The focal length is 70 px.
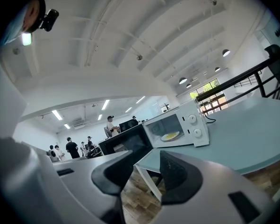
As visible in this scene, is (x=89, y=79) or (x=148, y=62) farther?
(x=148, y=62)

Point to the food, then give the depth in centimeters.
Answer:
(170, 135), 52.2 centimeters

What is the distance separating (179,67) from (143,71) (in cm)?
253.4

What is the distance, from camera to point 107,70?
2.550 metres

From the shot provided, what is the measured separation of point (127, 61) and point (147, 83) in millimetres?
1611

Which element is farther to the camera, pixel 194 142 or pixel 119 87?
pixel 119 87

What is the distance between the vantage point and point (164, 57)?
312.9 cm

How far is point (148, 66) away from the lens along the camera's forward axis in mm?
3487

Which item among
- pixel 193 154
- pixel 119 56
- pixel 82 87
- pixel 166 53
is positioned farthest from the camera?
pixel 166 53

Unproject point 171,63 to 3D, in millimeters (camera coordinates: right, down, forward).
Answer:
(1810, -2879, 3552)

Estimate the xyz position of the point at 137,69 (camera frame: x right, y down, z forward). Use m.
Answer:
(-0.140, -2.378, 3.630)

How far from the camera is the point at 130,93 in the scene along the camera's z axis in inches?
112.72

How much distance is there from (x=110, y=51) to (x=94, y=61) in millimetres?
662

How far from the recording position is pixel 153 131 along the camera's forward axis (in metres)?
0.658

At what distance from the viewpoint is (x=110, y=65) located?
2.726 m

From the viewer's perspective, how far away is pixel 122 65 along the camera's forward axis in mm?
2845

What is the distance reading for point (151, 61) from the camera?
315.4 cm

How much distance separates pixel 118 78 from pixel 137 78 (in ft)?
3.597
